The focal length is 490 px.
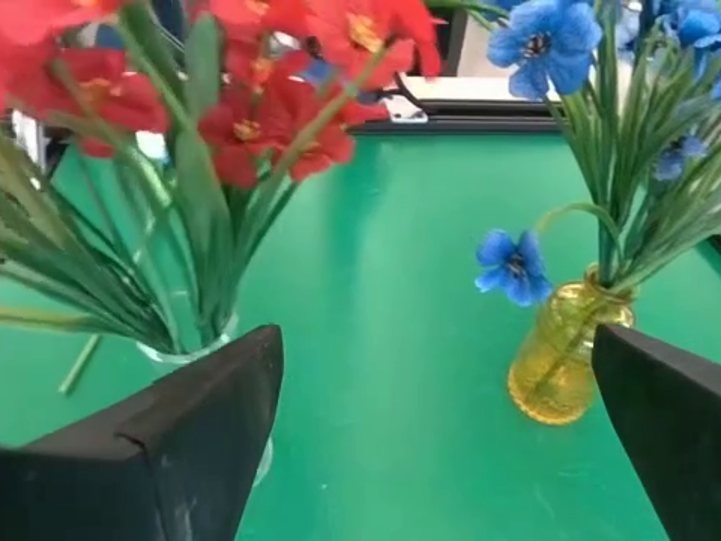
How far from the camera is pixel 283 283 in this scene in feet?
1.478

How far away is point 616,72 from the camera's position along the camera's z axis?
0.204 m

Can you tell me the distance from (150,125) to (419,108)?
1.920 ft

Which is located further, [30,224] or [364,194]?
[364,194]

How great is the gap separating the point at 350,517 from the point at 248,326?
176mm

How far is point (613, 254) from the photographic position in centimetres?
26.1

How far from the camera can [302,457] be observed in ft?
1.092

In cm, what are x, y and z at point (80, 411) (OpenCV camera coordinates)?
(-19.8, 10.0, 35.3)

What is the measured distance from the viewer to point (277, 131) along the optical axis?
156mm

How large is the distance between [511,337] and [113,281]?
32.4 centimetres

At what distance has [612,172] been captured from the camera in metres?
0.232

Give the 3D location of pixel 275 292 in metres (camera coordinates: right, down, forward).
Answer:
(-0.076, 0.020, 0.442)

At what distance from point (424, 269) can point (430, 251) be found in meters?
0.027

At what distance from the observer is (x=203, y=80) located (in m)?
0.138

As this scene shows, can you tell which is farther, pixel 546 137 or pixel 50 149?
pixel 546 137

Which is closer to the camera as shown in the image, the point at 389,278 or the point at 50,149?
the point at 389,278

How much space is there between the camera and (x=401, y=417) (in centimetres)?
35.7
